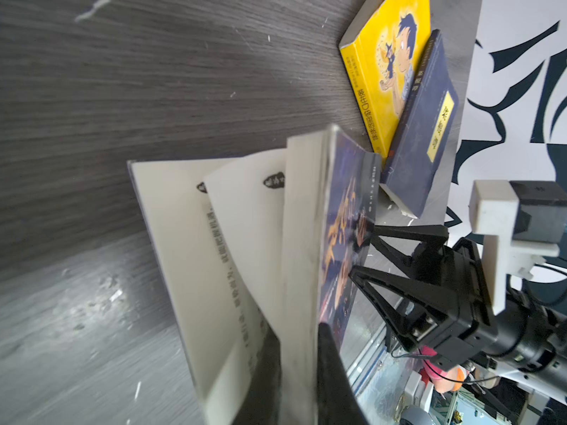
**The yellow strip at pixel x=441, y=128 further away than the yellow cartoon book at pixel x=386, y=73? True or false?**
true

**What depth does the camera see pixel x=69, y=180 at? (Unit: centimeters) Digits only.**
9.9

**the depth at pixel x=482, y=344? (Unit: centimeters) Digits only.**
16.9

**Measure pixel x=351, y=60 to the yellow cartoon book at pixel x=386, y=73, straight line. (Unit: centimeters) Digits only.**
5.4

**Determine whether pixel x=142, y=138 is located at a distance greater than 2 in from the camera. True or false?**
true

